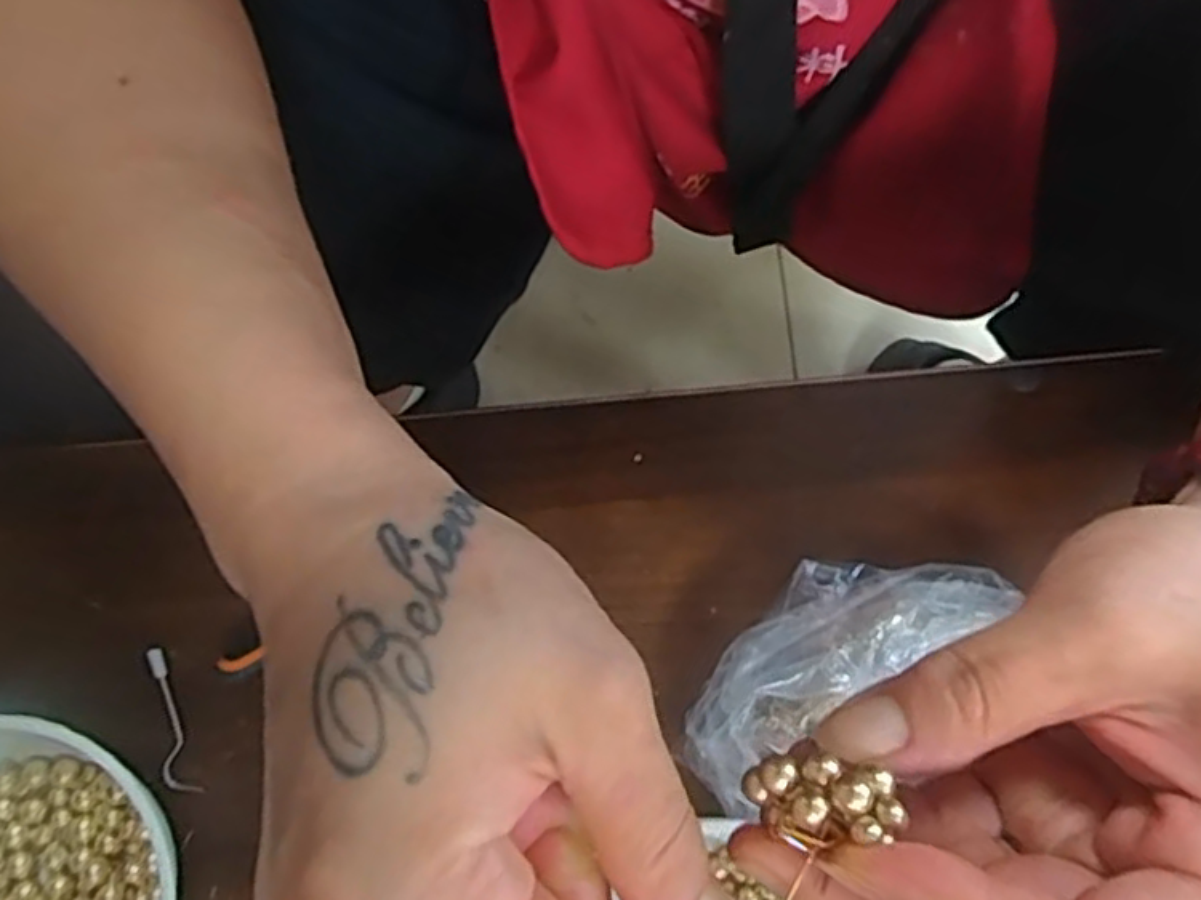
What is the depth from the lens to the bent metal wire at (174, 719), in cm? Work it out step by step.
Edges: (147, 649), (187, 793)
Physical size parallel to the image plane ~ 5.3 cm
Apparent size = sqrt((187 - 147)**2 + (793 - 649)**2) = 149 px
Focal length ~ 930 px
Distance = focal length * physical size / apparent size = 930 * 5.3 / 149 = 33.1 cm
